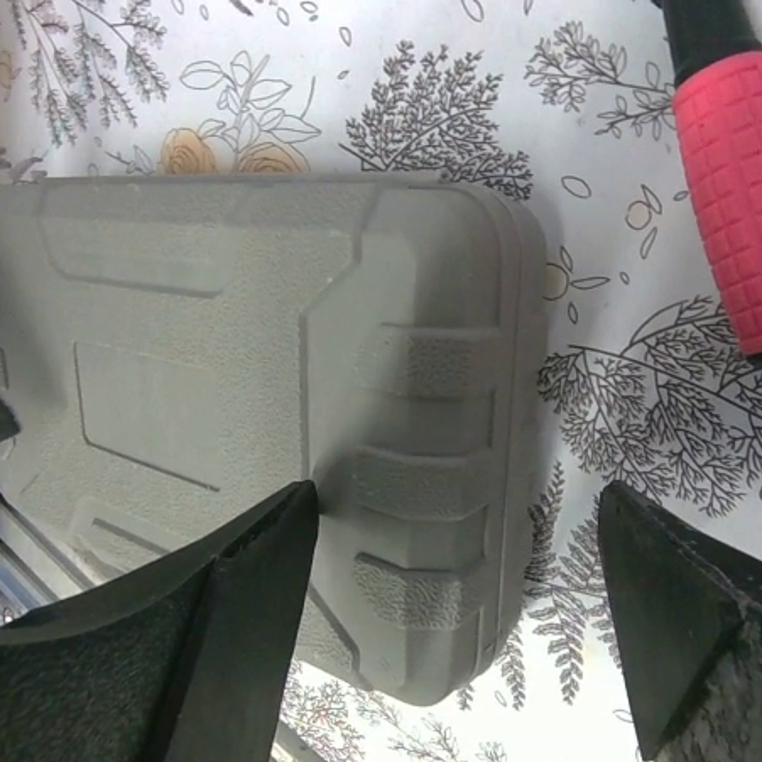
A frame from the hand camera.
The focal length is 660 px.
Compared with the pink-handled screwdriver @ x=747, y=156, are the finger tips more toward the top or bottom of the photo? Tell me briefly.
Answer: The finger tips are nearer the bottom of the photo than the pink-handled screwdriver @ x=747, y=156.
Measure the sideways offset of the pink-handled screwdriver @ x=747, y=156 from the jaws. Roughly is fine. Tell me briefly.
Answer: Something like 5 cm right.
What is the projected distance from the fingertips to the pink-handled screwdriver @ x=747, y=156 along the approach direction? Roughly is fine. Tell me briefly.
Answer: Approximately 3 cm.
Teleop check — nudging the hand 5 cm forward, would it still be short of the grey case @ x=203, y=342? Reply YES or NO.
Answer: NO
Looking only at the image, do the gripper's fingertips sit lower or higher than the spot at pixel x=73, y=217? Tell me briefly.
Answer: The gripper's fingertips are lower in the image.
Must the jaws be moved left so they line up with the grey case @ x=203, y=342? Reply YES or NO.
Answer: YES
